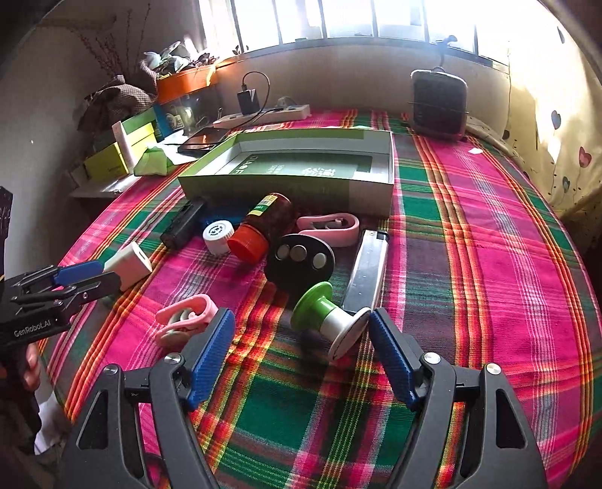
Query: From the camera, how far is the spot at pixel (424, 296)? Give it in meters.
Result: around 0.138 meters
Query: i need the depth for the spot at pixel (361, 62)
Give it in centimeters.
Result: around 44.4 centimeters
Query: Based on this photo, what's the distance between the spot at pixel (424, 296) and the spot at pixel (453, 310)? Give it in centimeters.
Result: around 2.3 centimeters
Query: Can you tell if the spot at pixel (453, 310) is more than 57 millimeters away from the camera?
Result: yes
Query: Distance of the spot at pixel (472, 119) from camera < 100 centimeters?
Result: yes
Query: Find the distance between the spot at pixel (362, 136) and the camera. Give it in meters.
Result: around 0.280 meters
